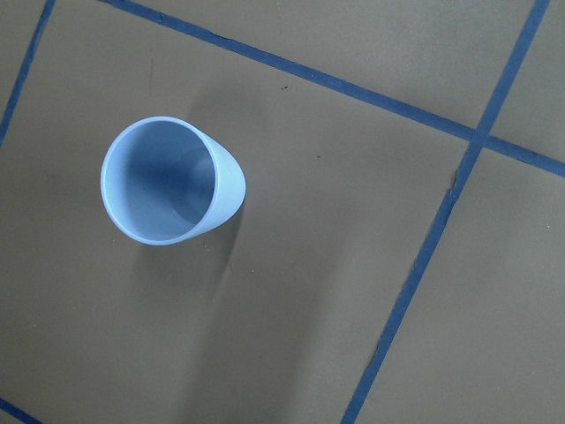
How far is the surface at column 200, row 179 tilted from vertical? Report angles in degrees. 75 degrees.
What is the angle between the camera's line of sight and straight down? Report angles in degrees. 10 degrees.
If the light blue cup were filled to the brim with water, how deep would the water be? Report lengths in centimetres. 9.7 cm.
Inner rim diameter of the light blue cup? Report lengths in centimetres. 7.4 cm.
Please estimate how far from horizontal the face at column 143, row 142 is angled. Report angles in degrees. 86 degrees.
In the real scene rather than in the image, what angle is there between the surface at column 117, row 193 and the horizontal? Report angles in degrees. 87 degrees.
